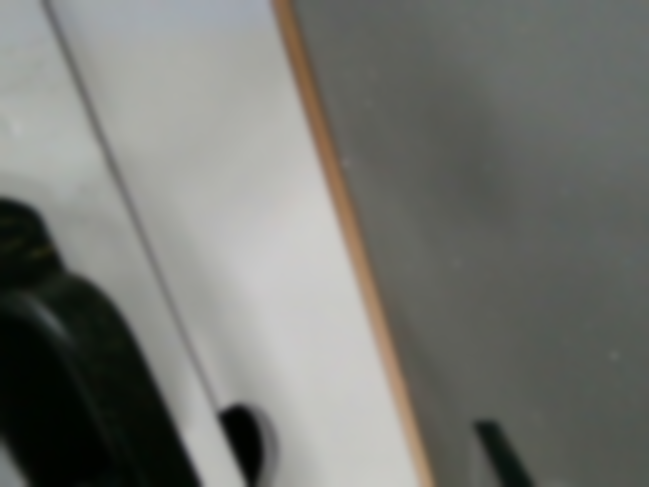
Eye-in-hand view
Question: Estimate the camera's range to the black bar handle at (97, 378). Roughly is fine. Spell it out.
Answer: Eleven centimetres.

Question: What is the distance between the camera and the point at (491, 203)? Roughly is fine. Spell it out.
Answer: Twenty-two centimetres.

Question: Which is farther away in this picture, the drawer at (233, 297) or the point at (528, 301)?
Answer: The point at (528, 301).

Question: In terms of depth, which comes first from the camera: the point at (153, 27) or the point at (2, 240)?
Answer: The point at (2, 240).

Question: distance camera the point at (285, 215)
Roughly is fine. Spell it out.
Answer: Twenty-two centimetres.

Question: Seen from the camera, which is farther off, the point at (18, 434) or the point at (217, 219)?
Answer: The point at (217, 219).

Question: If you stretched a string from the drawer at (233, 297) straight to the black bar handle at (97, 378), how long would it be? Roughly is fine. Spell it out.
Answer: Eight centimetres.

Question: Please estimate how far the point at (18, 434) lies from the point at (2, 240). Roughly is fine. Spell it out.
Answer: Five centimetres.

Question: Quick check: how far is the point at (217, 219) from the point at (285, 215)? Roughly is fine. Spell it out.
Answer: Four centimetres.

